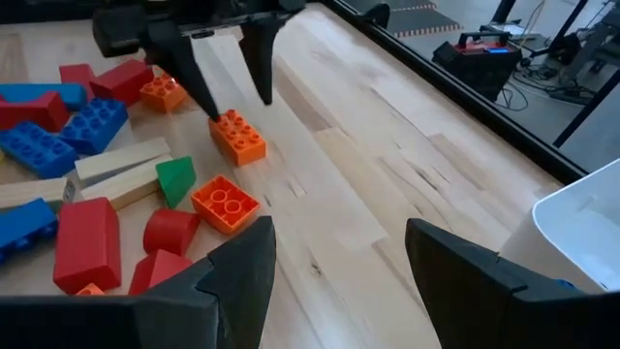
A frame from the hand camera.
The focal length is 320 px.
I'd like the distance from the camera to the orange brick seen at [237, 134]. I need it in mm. 315 millimeters
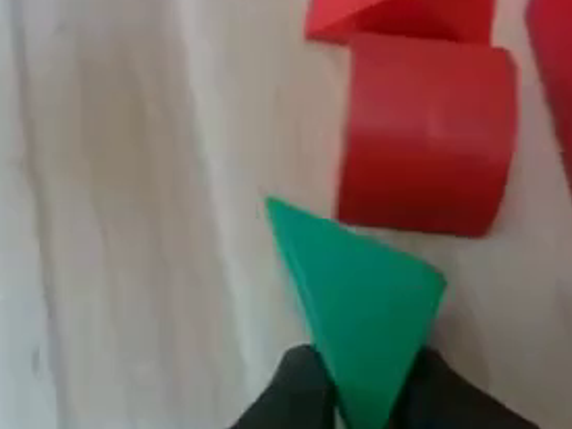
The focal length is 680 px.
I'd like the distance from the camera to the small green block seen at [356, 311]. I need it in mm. 93 millimeters
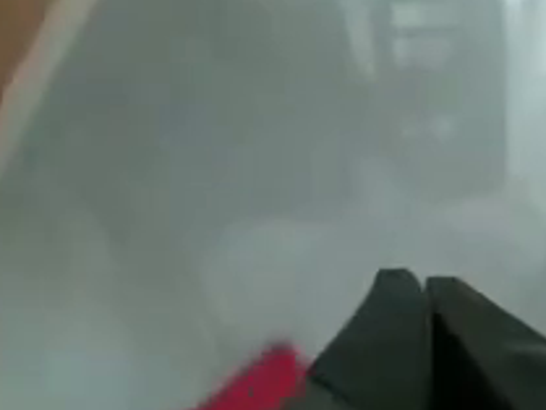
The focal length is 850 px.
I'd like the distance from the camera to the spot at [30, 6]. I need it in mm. 143 millimeters
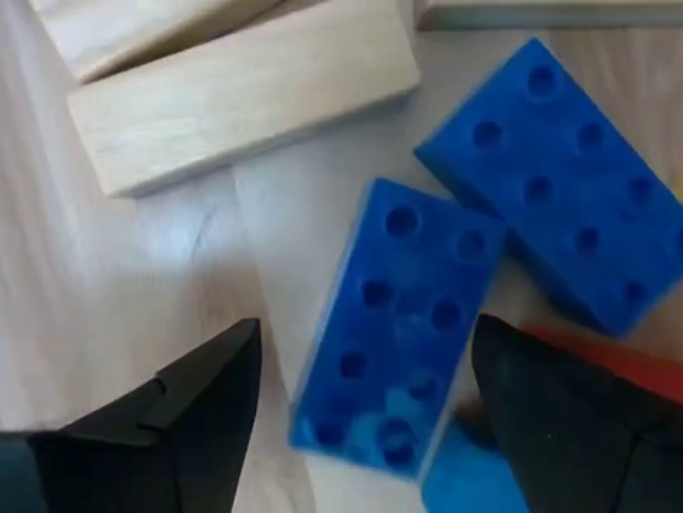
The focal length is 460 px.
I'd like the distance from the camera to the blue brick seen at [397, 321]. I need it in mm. 100 millimeters
